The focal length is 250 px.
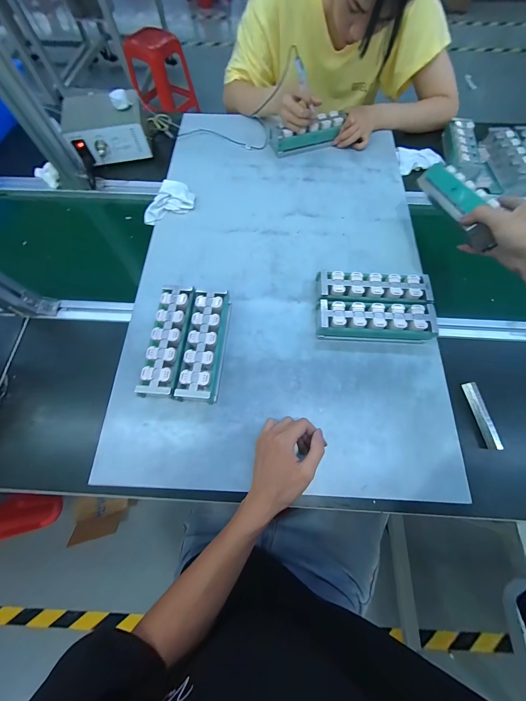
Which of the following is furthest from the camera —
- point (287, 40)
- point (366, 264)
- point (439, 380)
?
point (287, 40)

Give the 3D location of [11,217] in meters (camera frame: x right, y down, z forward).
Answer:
(-0.821, -0.435, 0.816)

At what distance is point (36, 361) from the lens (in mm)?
502

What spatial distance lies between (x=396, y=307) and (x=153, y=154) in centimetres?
74.9

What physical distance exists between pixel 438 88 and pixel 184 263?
805 mm

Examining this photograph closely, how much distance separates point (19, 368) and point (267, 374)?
0.472m

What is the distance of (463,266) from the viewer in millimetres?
533

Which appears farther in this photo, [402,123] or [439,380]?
[402,123]

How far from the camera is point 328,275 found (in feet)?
1.453

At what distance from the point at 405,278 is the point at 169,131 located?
766 millimetres

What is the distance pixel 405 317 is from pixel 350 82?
0.735m

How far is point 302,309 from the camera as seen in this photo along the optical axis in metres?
0.468

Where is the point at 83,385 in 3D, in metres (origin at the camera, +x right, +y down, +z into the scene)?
(-0.429, 0.084, 0.597)

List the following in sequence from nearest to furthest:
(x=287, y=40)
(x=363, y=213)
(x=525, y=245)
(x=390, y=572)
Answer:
(x=525, y=245) < (x=363, y=213) < (x=287, y=40) < (x=390, y=572)

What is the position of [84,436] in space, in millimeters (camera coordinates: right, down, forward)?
(-416, 200, 584)

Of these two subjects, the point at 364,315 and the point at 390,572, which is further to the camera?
the point at 390,572

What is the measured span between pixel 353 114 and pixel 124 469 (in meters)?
0.896

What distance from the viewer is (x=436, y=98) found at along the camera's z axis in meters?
0.643

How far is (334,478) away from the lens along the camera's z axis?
1.236 ft

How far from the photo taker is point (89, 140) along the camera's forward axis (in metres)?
0.607

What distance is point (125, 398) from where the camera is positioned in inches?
16.57

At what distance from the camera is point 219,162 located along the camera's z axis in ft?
2.037

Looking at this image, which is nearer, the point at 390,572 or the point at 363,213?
the point at 363,213
